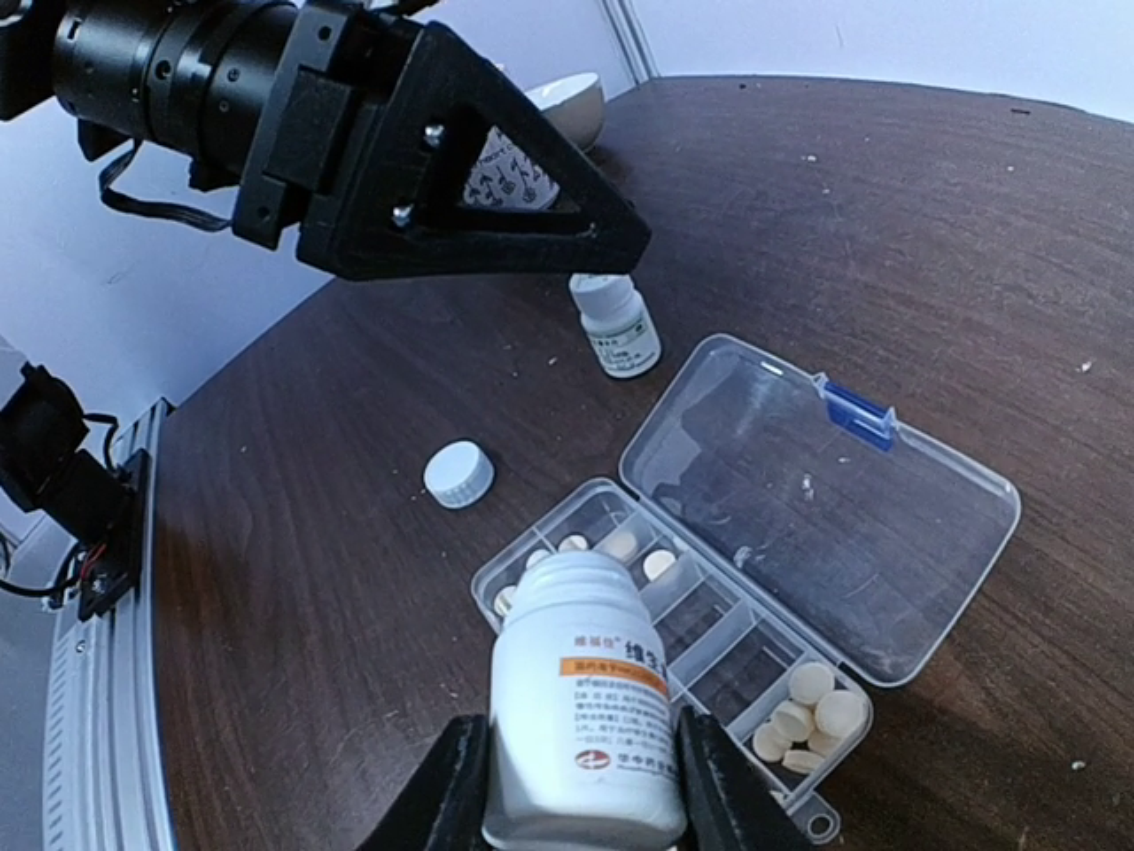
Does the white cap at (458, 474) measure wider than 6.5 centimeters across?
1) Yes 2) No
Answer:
2) No
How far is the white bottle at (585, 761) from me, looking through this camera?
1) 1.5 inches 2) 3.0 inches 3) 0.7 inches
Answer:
2) 3.0 inches
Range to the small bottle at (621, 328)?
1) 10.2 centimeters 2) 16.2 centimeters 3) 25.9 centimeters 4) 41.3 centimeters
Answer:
3) 25.9 centimeters
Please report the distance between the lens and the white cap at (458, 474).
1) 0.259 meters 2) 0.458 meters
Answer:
1) 0.259 meters
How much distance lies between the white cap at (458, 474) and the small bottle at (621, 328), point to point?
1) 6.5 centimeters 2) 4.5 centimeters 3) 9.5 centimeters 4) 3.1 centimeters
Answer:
3) 9.5 centimeters
